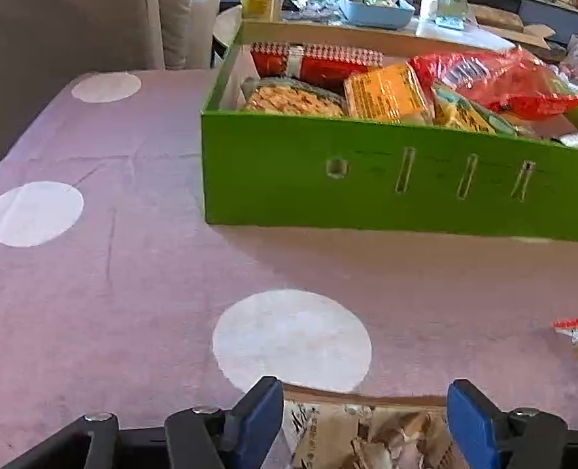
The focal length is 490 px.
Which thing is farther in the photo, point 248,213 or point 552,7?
point 552,7

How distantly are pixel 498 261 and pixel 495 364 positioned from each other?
0.079m

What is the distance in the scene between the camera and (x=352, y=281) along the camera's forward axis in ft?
0.817

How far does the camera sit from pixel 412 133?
0.245 metres

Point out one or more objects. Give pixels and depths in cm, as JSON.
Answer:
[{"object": "brown snack packet", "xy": [370, 458], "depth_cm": 12.8}, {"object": "grey sofa", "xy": [4, 21], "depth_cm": 45.2}, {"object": "green box", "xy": [416, 191], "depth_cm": 26.6}]

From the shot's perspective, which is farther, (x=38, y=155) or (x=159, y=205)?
(x=38, y=155)

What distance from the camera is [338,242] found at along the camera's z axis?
0.273m

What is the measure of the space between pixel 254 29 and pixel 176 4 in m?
0.286

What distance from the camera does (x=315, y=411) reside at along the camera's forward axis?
13.6 cm

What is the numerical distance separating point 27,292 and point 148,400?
0.098 metres

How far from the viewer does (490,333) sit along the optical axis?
0.733 ft

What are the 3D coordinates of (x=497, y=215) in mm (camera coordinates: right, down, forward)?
(125, -13, 277)

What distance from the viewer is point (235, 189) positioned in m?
0.266

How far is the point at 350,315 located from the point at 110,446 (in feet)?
0.527

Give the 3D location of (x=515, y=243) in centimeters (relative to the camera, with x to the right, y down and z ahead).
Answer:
(14.0, 0.4, 28.3)

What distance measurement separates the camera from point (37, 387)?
18.7cm

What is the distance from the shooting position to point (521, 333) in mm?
224
